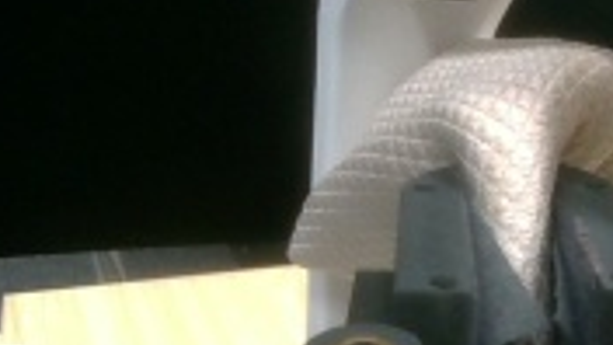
What depth does the camera see point (332, 78) at? (Unit: inches)

5.7 inches

Report the depth value at point (151, 284). (Unit: inches)

20.8 inches

How far is point (520, 179) located from point (151, 284)? (Unit: inches)

18.3 inches

